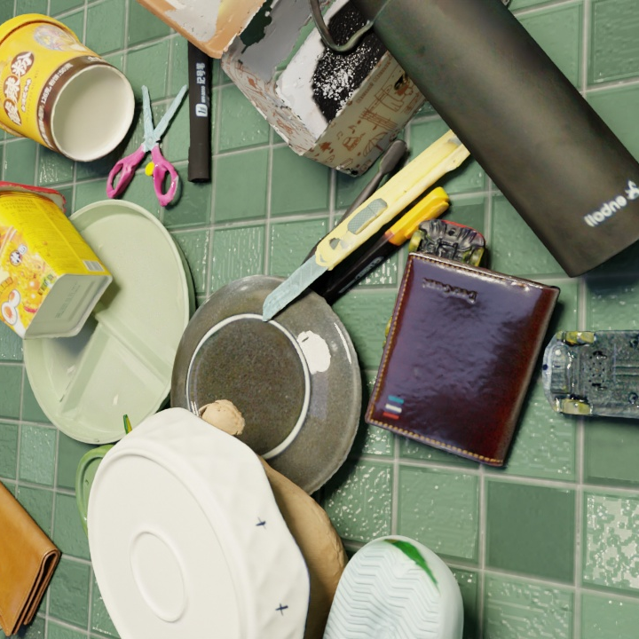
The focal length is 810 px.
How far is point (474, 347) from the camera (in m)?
0.522
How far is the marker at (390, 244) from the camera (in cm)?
59.5
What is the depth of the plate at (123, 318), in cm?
76.9
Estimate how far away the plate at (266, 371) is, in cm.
62.1
